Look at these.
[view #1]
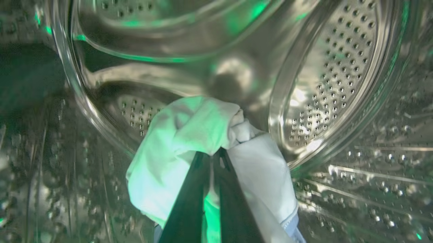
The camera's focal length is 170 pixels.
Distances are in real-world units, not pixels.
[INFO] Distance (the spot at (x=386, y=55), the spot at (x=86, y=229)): 17.6 in.
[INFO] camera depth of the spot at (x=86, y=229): 7.9 in.
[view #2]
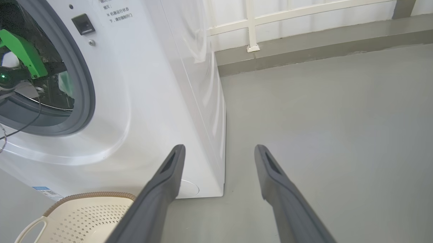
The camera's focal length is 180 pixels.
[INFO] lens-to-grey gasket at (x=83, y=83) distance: 10.1 in.
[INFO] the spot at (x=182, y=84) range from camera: 10.0 in.
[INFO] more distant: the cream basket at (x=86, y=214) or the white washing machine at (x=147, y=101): The cream basket.
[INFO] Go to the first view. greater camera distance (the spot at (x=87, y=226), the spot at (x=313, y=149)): The spot at (x=313, y=149).
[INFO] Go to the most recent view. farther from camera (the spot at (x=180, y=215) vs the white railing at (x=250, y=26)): The white railing at (x=250, y=26).
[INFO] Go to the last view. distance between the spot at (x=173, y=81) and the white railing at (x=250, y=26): 32.0 in.
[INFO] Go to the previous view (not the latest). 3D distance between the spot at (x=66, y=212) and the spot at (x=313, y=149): 14.7 in.
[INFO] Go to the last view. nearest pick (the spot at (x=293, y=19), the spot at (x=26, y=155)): The spot at (x=26, y=155).
